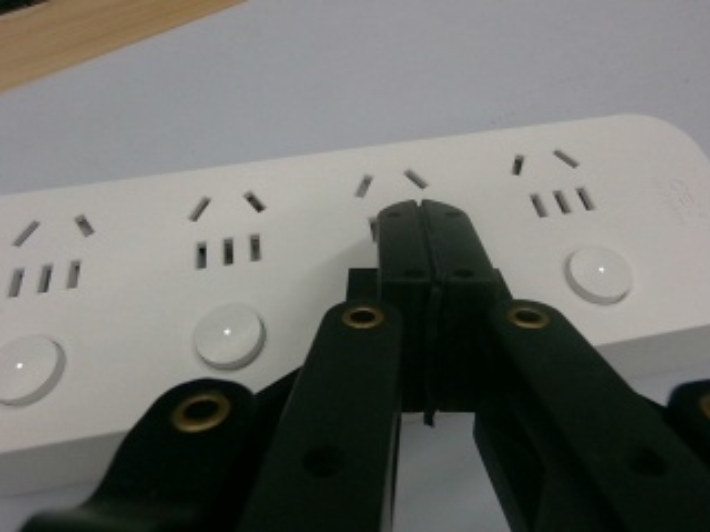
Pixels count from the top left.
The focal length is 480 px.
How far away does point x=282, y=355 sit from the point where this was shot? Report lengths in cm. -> 10.3
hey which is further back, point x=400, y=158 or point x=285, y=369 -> point x=400, y=158
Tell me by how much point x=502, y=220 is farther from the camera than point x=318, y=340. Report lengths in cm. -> 4.8
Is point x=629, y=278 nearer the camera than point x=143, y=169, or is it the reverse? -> point x=629, y=278
